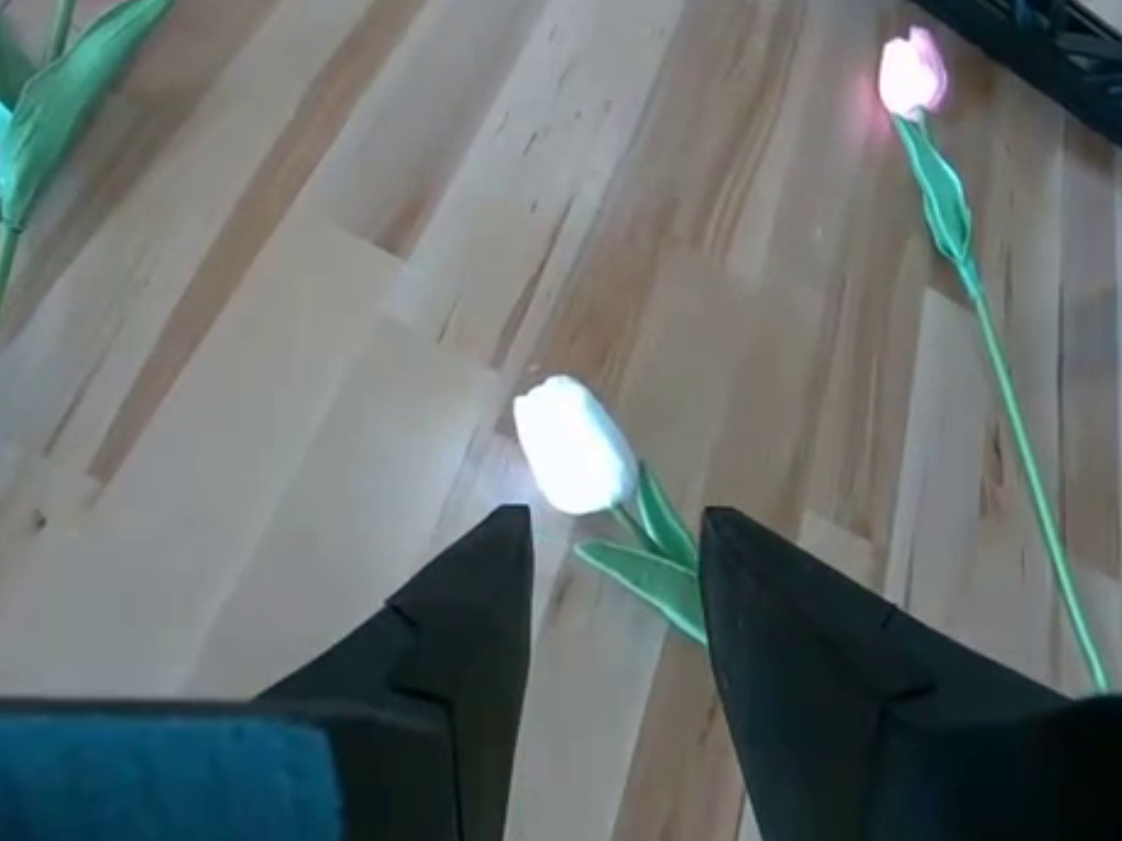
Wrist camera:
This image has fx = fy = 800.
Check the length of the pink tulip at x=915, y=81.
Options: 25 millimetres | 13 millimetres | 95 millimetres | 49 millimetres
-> 49 millimetres
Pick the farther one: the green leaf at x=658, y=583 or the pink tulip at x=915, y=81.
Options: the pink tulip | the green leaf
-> the pink tulip
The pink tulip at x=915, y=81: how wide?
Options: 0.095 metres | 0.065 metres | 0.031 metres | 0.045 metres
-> 0.031 metres
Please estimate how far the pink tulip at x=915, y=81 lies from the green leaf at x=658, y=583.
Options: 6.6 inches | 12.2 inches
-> 12.2 inches
